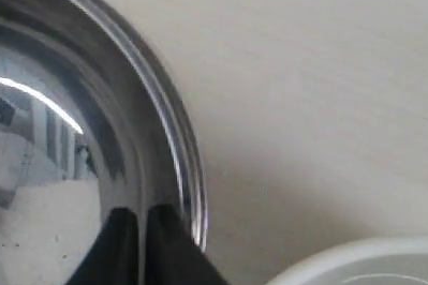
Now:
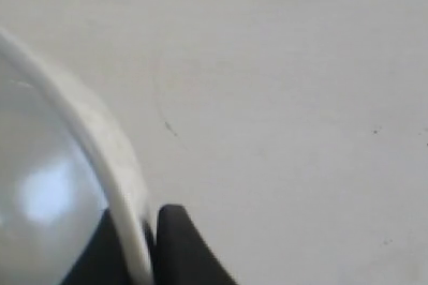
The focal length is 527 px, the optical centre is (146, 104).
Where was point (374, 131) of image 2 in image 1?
out of view
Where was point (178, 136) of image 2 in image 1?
out of view
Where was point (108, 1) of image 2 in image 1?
out of view
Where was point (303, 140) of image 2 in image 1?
out of view
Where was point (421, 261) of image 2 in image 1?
out of view
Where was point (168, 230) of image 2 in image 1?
on the gripper
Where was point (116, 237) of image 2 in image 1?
on the gripper
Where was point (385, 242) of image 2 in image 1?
out of view
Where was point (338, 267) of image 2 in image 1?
out of view
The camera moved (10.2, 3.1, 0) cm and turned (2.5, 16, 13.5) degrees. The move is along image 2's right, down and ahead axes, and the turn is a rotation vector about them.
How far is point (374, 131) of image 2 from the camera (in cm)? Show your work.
Same point in image 1: out of view, so can't triangulate
Depth ~ 21.9 cm
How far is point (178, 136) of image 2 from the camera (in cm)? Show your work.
Same point in image 1: out of view, so can't triangulate
Depth ~ 21.3 cm
